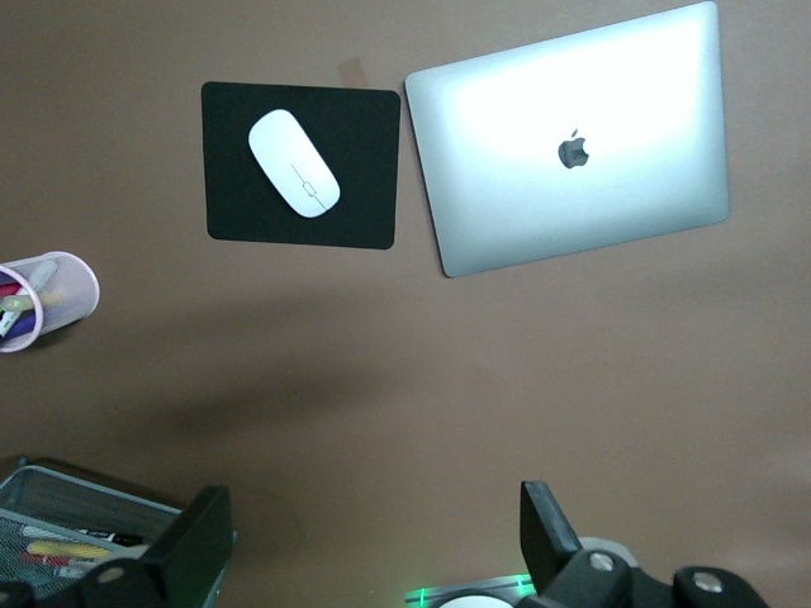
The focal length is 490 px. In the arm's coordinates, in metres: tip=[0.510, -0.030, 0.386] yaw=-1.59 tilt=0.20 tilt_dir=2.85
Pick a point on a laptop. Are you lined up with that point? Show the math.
Laptop: at (578, 142)
Spot straight below the gripper: (418, 268)
Error right in the picture ≈ 0.164 m
Error up in the picture ≈ 0.130 m
Picture right, in the arm's axes = (cos(yaw), sin(yaw)) = (cos(-1.59), sin(-1.59)) = (-0.019, -1.000)
Picture up, in the arm's axes = (-sin(yaw), cos(yaw)) = (1.000, -0.019)
Move = error right × picture right + error up × picture up = 0.164 × (-0.019, -1.000) + 0.130 × (1.000, -0.019) = (0.127, -0.166) m
New position = tip + move = (0.510, -0.030) + (0.127, -0.166) = (0.637, -0.196) m
Distance to move = √(0.127² + (-0.166)²) = 0.209 m
Lined up (within 0.02 m)? 0.209 ≥ 0.02, so no
